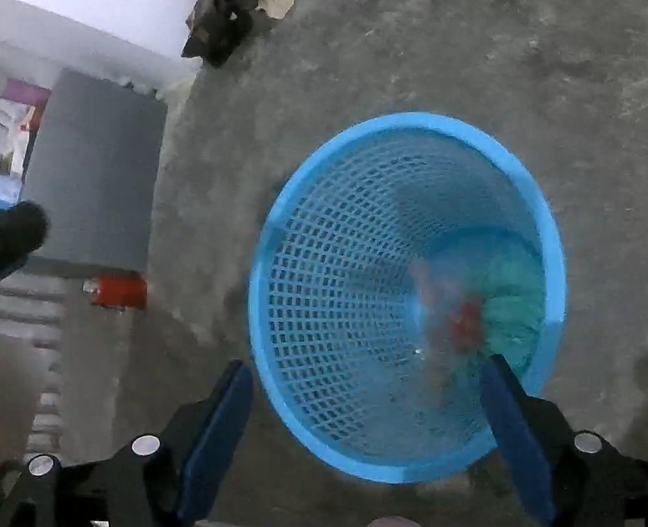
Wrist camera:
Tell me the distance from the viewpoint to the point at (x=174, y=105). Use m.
Approximately 1.128 metres
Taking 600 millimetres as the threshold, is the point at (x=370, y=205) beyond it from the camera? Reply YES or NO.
NO
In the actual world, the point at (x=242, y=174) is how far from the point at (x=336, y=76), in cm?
Approximately 27.3 centimetres
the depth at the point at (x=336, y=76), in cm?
Approximately 62.8 centimetres
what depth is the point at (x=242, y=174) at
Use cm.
Approximately 77.3 centimetres
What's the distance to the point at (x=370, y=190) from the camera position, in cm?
Approximately 34.0 centimetres
